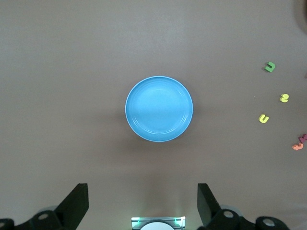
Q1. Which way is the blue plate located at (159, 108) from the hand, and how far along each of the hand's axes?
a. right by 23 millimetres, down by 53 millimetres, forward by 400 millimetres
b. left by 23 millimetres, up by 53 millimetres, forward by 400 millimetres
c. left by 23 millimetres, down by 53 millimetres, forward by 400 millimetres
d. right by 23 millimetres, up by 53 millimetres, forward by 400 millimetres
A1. d

